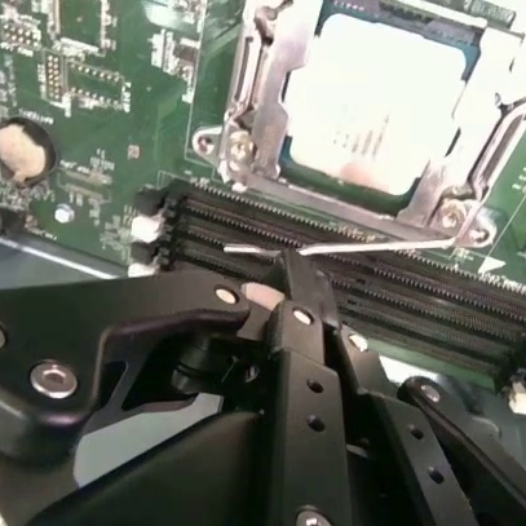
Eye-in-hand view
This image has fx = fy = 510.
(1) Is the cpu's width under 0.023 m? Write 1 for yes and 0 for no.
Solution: 0
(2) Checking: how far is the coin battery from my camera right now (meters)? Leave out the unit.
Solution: 0.183
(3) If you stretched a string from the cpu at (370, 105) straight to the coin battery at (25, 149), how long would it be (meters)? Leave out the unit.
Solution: 0.122
